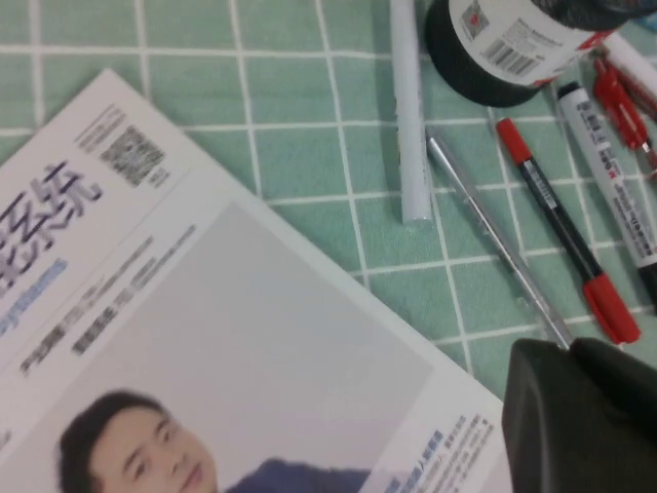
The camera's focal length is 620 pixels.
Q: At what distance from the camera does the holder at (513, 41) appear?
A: 29.5 cm.
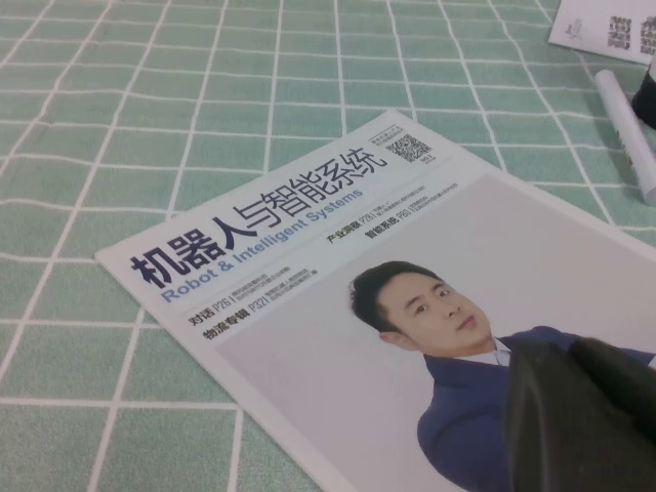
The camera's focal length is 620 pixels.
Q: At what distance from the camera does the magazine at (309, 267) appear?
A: 30.2 cm.
